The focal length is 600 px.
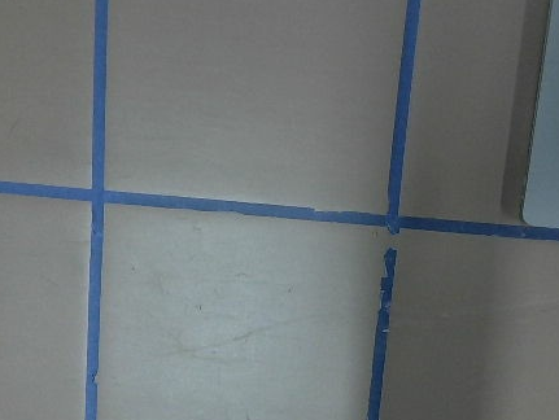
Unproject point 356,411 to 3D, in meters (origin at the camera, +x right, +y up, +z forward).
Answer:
(0.065, -0.171, 0.498)

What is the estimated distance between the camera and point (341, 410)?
499mm

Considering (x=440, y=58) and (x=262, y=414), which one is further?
(x=262, y=414)

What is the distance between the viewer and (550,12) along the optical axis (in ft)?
1.460

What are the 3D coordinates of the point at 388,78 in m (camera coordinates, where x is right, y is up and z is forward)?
(0.084, 0.102, 0.466)

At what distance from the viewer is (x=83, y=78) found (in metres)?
0.489

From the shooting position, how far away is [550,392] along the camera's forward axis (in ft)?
1.577

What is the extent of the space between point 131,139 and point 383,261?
0.225 metres

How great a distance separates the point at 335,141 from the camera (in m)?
0.475

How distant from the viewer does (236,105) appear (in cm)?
48.0

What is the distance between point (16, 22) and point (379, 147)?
0.301 meters

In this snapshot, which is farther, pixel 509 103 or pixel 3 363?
pixel 3 363

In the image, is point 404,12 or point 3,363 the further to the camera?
point 3,363

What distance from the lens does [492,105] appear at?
46.0cm

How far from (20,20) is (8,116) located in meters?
0.075

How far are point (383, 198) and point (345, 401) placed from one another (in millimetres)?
174

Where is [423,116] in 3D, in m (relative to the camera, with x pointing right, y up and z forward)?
(0.112, 0.073, 0.466)

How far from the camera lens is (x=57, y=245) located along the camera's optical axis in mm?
507

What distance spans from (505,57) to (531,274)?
6.75 inches

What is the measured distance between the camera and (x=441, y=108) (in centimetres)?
46.4

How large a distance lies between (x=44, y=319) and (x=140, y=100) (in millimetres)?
202
